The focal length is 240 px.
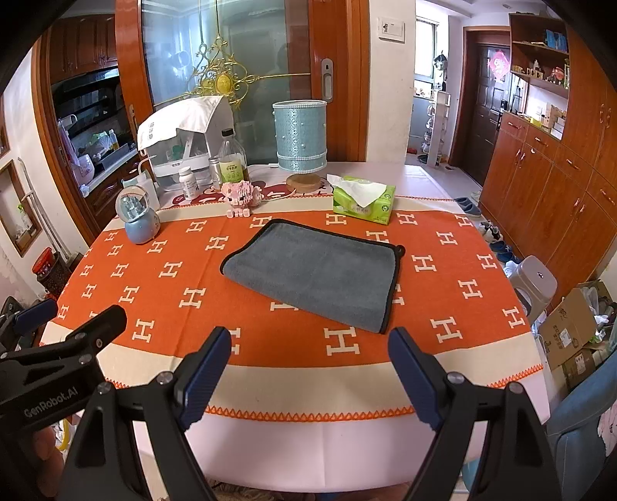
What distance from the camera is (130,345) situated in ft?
1.035

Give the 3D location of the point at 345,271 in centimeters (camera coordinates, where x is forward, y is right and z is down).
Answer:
(41.1, 6.3, 1.3)

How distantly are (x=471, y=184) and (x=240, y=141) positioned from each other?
2.800m

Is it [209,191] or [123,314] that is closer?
[123,314]

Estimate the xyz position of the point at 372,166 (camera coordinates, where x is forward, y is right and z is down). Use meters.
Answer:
(0.767, 0.225, -0.350)

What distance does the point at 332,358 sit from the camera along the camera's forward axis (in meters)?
0.310

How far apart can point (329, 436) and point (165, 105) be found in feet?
3.512

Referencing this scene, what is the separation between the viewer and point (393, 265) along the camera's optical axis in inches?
16.26

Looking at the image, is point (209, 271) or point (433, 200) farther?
point (433, 200)

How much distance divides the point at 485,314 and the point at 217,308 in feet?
1.565

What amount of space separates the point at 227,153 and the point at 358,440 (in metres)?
0.650

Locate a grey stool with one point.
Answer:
(534, 281)

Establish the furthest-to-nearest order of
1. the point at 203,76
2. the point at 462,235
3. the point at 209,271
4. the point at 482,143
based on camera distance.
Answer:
the point at 482,143, the point at 203,76, the point at 462,235, the point at 209,271

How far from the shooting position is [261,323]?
0.353m

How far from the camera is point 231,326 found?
350 millimetres

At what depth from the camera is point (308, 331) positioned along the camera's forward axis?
342 mm

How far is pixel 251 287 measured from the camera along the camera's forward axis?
1.280 ft

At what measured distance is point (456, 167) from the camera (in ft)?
8.683
